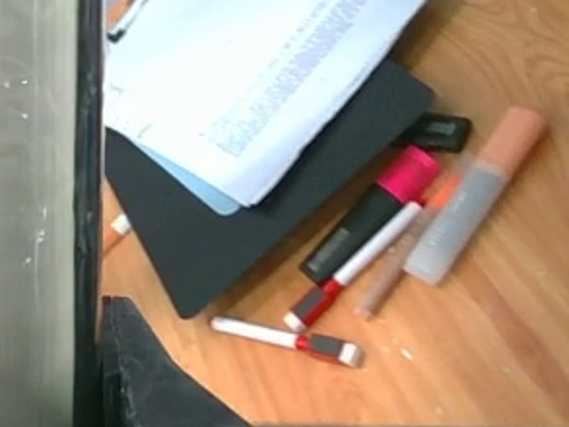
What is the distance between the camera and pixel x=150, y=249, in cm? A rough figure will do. Estimated at 63 centimetres.
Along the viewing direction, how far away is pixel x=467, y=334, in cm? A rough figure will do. I'd say 50 centimetres.
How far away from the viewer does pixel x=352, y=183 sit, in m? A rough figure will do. That's 0.58 metres.
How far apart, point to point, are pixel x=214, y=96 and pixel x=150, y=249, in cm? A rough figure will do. About 14 centimetres apart.
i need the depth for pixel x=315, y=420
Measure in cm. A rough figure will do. Somewhere near 51 centimetres.
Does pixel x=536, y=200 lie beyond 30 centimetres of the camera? Yes
